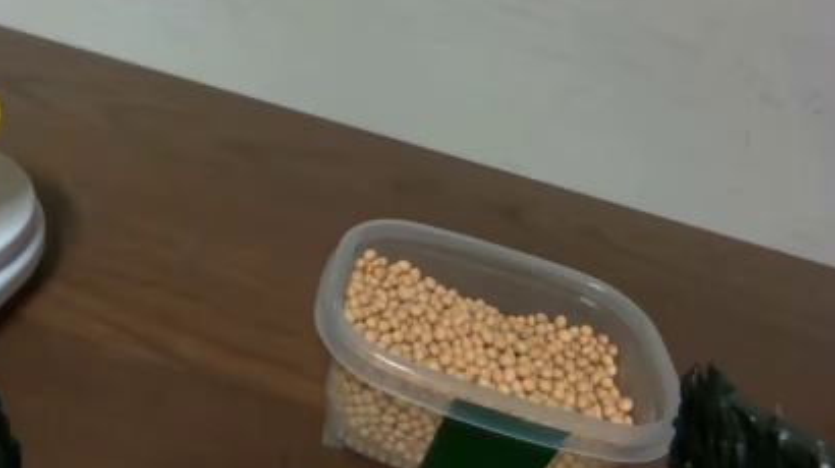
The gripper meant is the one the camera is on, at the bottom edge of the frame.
Calculate the tool-frame translation, excluding approach, that aligns the gripper with the green label at (483,464). I need it in inches. Leave out the unit. Count left and up as positive.
=> (-2.5, -5.4)
How far forward along the gripper's axis does the green label at (483,464) sit relative to the gripper's fingertips, in inches? Leave out the unit.
=> 5.4
